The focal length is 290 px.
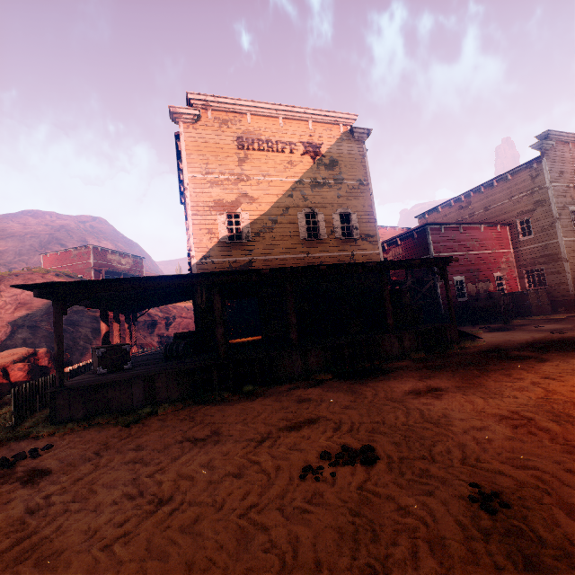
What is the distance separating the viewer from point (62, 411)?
745cm

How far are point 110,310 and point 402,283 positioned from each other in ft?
53.3

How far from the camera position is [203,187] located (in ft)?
43.7

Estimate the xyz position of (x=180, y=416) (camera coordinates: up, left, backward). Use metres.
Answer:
(-3.17, 2.64, -7.07)

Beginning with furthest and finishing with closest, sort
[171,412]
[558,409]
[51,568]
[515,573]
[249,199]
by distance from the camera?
[249,199] → [171,412] → [558,409] → [51,568] → [515,573]

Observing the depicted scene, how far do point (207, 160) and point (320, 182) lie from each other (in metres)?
5.80

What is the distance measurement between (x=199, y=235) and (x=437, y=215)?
25.6m

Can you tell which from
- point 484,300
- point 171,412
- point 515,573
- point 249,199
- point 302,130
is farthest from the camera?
point 484,300

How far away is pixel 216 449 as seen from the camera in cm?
495

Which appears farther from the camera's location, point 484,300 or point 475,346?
point 484,300

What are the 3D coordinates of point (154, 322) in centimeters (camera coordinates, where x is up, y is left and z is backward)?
(-325, 1212, -2630)

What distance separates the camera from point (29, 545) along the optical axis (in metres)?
3.14

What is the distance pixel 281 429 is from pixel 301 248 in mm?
10201

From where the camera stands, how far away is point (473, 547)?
246 centimetres

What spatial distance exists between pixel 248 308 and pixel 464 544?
19.3 meters

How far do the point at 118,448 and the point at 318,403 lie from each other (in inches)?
166

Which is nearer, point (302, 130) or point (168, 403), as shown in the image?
point (168, 403)

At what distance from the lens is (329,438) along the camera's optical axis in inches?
192

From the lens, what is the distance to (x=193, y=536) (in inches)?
118

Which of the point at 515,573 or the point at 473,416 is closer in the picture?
the point at 515,573

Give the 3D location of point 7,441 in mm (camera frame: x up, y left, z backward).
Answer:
(-3603, 6544, -6723)

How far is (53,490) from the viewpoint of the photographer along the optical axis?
4.26 metres

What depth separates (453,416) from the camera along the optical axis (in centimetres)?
516
